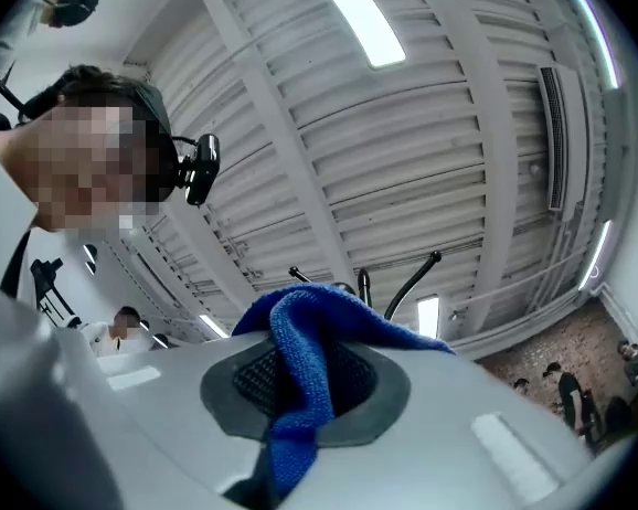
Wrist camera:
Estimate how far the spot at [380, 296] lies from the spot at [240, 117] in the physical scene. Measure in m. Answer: 2.710 metres
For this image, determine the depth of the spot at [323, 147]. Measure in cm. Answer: 129.5 centimetres
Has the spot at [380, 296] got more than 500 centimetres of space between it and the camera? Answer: no
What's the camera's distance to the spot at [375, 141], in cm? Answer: 119.5 centimetres
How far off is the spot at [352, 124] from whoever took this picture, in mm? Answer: 1140 millimetres
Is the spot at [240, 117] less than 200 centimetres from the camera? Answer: yes
